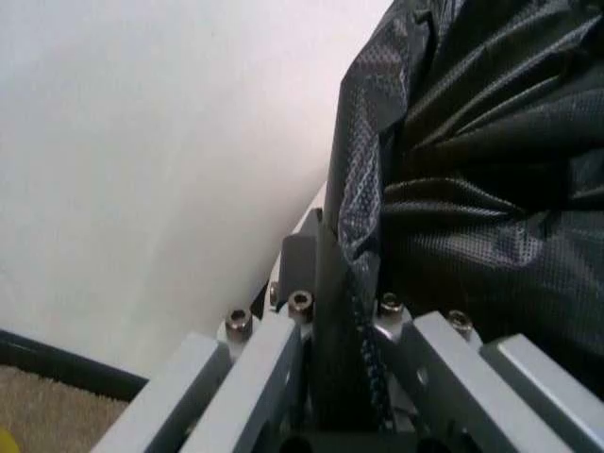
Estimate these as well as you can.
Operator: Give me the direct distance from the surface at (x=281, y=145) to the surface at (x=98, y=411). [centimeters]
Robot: Roughly 41.8cm.
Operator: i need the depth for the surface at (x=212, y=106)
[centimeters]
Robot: That's 28.7cm.
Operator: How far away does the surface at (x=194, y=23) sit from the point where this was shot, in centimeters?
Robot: Its depth is about 25.2cm.
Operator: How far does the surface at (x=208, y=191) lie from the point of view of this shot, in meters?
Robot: Around 0.329m.
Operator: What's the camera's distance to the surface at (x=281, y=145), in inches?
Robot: Close to 12.5in.
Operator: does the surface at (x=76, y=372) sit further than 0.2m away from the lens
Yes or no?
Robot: Yes
